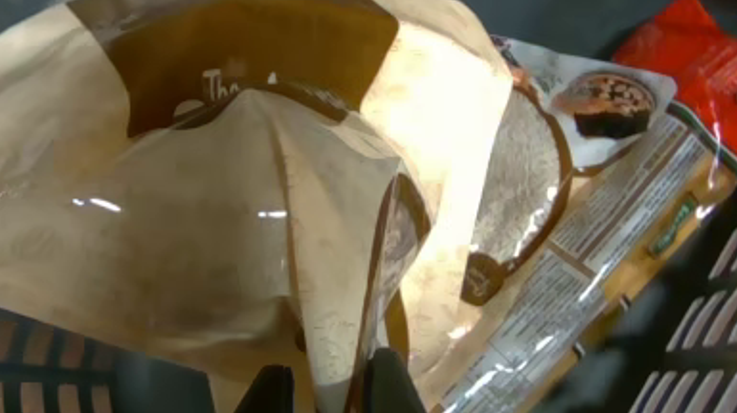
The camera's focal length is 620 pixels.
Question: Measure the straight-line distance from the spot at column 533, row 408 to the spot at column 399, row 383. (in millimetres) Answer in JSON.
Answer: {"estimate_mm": 215}

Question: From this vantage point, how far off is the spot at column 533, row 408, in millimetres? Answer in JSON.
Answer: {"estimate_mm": 280}

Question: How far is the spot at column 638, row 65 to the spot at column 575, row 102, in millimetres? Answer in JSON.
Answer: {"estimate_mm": 35}

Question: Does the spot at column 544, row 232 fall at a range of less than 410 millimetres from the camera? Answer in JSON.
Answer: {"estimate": true}

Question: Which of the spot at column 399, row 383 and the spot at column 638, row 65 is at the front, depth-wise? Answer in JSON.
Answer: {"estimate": "spot at column 399, row 383"}

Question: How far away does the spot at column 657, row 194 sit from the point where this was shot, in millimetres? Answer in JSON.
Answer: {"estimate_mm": 268}

